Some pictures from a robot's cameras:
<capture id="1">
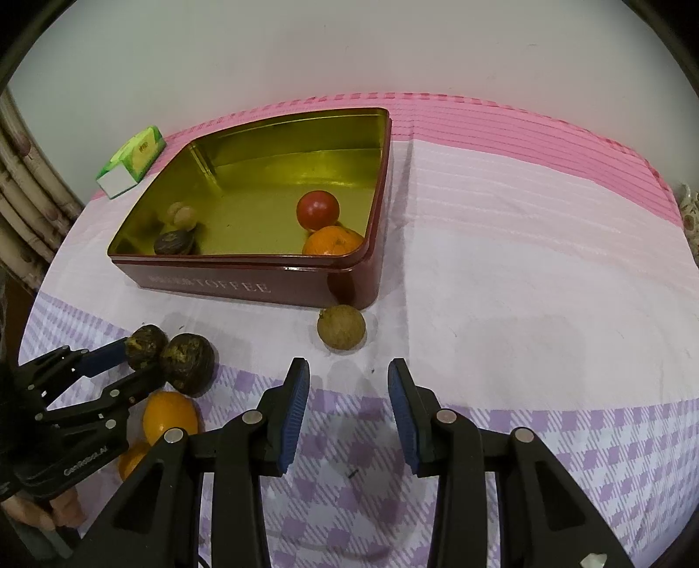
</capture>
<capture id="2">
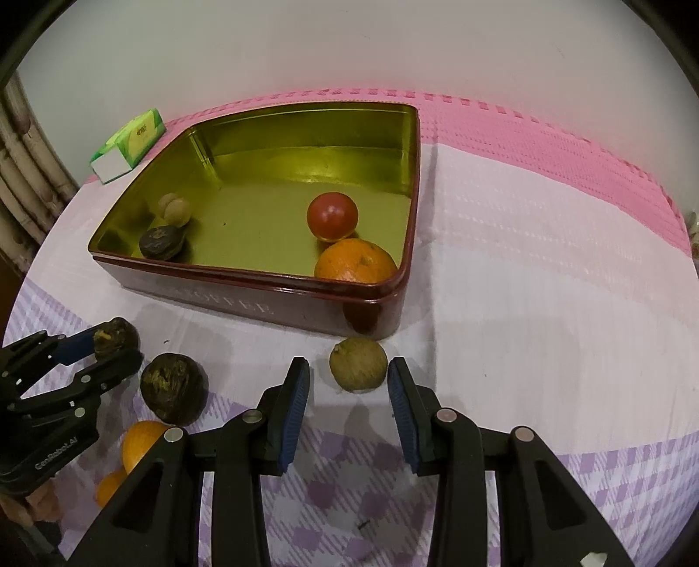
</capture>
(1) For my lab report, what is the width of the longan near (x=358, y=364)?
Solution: 1.0 inches.
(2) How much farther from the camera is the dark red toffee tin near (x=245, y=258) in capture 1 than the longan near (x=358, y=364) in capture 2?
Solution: 0.8 inches.
